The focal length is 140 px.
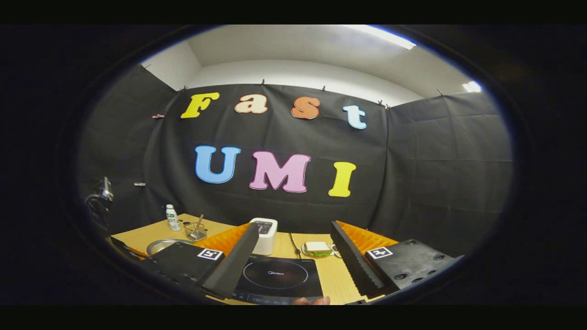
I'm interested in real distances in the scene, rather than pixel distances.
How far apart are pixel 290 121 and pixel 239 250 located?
0.859 metres

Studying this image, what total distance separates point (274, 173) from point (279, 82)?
0.807m

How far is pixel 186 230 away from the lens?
47.9 centimetres

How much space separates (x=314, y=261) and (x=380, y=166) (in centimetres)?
82.5

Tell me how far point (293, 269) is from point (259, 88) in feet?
3.988

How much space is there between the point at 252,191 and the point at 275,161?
252 millimetres

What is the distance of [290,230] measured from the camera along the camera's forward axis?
0.852 metres

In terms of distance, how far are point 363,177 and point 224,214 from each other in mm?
987

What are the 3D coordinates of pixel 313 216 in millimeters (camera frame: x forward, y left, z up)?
(852, -125, -294)

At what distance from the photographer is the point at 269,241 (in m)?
0.467

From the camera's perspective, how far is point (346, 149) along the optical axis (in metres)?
0.835

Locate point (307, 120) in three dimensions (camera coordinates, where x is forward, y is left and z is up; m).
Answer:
(0.817, -0.084, 0.399)

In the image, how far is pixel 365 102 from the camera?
0.817m

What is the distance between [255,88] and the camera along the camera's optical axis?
2.601 feet

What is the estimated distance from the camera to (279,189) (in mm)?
834

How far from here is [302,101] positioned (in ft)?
2.650

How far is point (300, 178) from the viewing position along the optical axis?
32.81 inches

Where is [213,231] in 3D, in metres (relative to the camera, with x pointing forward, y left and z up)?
(0.651, 0.475, -0.376)
